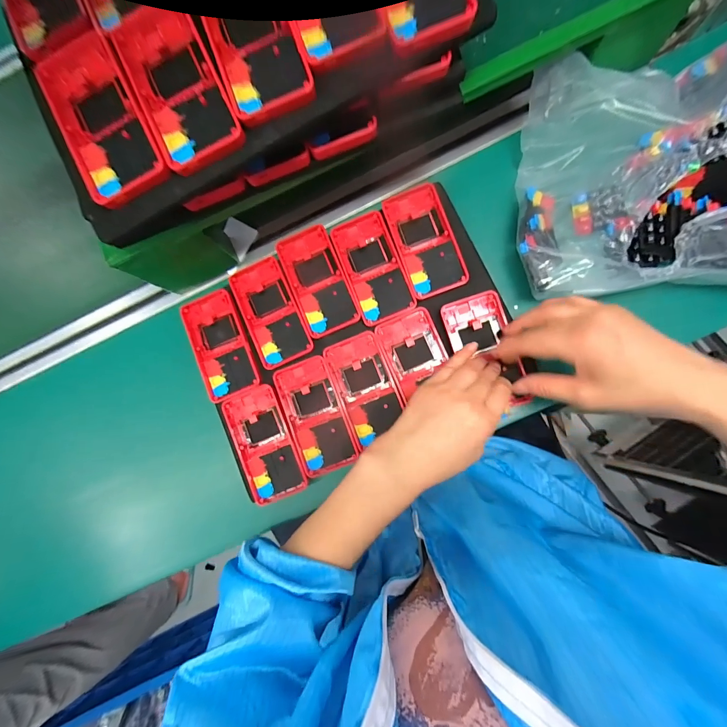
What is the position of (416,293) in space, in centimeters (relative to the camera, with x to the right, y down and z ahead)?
(5.8, -7.7, 38.3)

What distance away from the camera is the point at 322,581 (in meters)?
0.287

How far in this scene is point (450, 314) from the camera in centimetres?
37.7

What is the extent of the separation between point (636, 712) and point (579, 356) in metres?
0.205

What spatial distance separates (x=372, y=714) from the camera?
17.6cm

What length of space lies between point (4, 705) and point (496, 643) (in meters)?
0.993

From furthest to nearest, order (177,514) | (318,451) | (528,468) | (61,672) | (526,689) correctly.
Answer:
(177,514)
(61,672)
(528,468)
(318,451)
(526,689)

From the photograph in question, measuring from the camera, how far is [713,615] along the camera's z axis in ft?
0.687

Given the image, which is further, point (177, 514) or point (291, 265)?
point (177, 514)

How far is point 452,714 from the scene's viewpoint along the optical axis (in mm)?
193

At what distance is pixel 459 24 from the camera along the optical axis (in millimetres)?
248

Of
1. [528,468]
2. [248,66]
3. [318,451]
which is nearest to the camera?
[248,66]

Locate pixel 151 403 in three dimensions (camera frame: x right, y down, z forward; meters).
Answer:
(-0.639, 0.121, 1.050)

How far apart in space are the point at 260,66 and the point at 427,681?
1.423 feet

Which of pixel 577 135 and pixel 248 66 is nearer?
pixel 248 66

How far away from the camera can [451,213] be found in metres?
0.396

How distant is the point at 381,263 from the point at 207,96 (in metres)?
0.214

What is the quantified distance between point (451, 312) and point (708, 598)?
0.285 m

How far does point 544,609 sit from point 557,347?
0.601ft

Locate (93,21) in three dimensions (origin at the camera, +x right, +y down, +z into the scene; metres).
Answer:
(-0.216, -0.273, 0.278)

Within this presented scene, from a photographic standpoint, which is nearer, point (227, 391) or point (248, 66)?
point (248, 66)

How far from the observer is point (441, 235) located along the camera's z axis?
395 millimetres

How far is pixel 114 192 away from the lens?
27.3 centimetres
